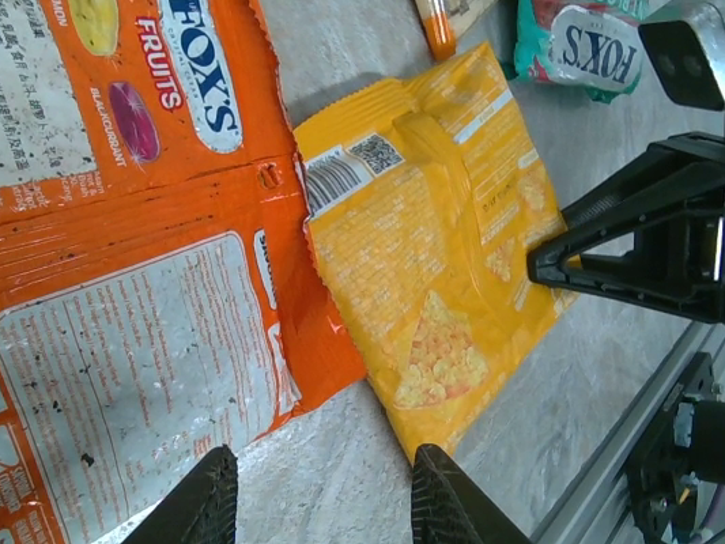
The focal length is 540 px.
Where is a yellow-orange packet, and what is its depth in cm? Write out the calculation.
Location: (442, 261)
Opposite edges: (372, 84), (504, 384)
Size in pixels = sqrt((504 - 372)^2 + (384 - 84)^2) = 328 px
Real size ≈ 12.8 cm
Distance = focal length * real size / size in pixels = 540 * 12.8 / 328 = 21.1 cm
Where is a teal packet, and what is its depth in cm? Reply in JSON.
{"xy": [585, 30], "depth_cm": 27.4}
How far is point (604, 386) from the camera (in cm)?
34.0
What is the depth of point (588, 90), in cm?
33.0
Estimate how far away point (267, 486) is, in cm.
16.5
